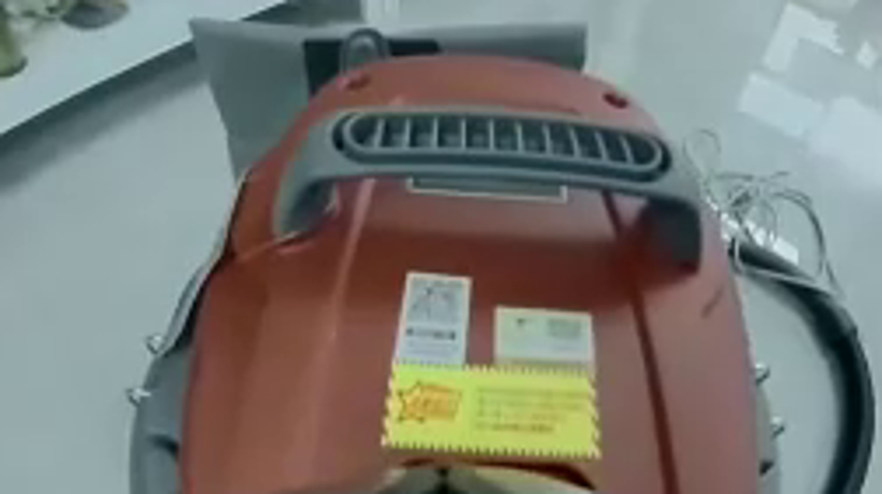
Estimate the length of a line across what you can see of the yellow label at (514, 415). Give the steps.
True size: about 6.0 cm
Edges: (386, 415), (596, 415)
Size in pixels = 596 - 386 = 210 px
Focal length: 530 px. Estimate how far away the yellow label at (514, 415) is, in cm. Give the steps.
Depth = focal length * true size / size in pixels = 530 * 6.0 / 210 = 15.1 cm
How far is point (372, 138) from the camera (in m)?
0.160
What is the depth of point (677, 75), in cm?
111.9
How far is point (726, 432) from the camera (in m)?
0.146
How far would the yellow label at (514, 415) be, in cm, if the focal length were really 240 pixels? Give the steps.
Depth = focal length * true size / size in pixels = 240 * 6.0 / 210 = 6.9 cm
